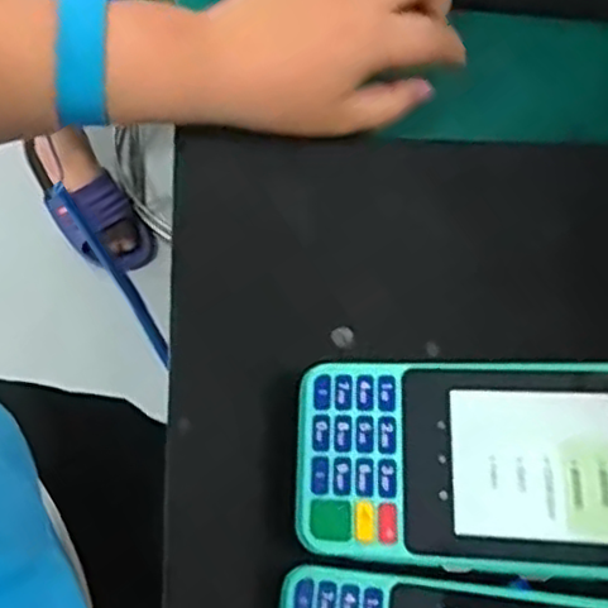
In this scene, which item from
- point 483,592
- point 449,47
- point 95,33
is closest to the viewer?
point 483,592

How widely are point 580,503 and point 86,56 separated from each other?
26.4cm

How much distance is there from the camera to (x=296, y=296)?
14.31 inches

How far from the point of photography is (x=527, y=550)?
0.305 meters

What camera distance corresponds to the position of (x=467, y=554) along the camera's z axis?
0.308 m

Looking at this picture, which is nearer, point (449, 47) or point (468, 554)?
point (468, 554)

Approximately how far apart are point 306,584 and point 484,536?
0.222ft

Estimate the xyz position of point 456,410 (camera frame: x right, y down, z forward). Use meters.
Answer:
(0.058, 0.040, 0.323)

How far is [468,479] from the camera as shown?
315mm

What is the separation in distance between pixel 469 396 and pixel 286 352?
8.0cm

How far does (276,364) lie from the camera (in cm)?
35.6

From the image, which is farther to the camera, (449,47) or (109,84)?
(449,47)

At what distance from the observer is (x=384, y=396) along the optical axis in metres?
0.326

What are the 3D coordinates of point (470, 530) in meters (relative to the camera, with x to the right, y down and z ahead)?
(0.059, 0.081, 0.309)

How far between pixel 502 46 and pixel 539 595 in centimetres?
27.6

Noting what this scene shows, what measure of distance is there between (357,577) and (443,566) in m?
0.031

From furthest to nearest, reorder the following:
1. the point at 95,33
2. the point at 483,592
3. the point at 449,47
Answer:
the point at 449,47
the point at 95,33
the point at 483,592

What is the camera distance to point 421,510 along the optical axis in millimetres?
314

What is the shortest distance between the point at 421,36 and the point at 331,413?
17.4 centimetres

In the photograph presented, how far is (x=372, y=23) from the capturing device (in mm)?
348

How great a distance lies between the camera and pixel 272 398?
0.352 meters

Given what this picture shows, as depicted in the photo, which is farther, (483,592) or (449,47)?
(449,47)

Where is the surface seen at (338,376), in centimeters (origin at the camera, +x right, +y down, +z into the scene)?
(1.3, 2.8, 33.1)
